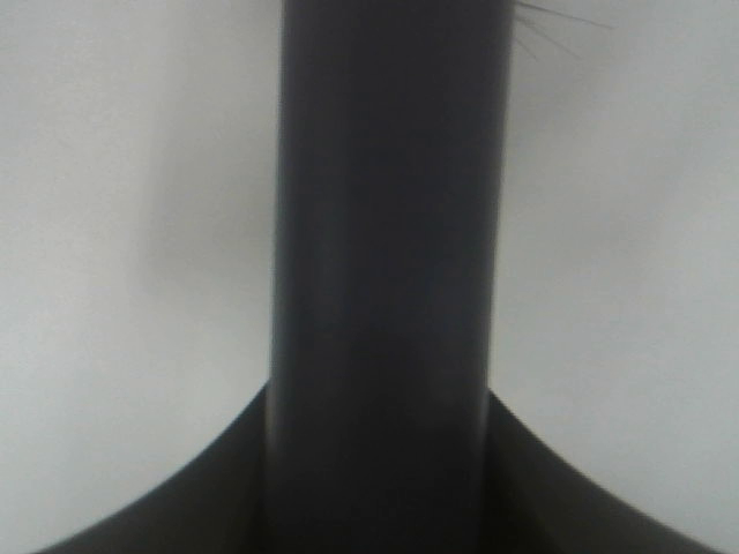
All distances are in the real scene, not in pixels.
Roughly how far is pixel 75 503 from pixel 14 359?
0.061 m

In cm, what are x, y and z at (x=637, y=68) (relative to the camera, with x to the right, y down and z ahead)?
(8.6, -6.0, 18.7)

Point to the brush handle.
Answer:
[387,287]

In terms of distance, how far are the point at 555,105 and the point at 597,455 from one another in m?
0.150

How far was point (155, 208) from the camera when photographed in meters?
0.174

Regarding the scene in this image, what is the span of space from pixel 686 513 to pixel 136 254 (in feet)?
0.870

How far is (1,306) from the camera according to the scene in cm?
17.6

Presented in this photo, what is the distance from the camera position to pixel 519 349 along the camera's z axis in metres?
0.218

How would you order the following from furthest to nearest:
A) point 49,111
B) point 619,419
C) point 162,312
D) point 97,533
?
point 619,419
point 162,312
point 49,111
point 97,533

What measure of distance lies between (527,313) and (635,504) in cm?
14.7

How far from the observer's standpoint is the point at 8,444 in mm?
194

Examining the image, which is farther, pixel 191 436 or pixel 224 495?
pixel 191 436

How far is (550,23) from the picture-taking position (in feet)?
0.578

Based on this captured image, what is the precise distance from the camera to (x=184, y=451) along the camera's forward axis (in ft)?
0.681

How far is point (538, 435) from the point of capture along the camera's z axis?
86 millimetres

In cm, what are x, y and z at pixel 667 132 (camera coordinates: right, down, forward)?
(10.1, -4.2, 19.7)

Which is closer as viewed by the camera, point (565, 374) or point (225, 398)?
point (225, 398)

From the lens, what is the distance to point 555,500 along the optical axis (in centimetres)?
7.0
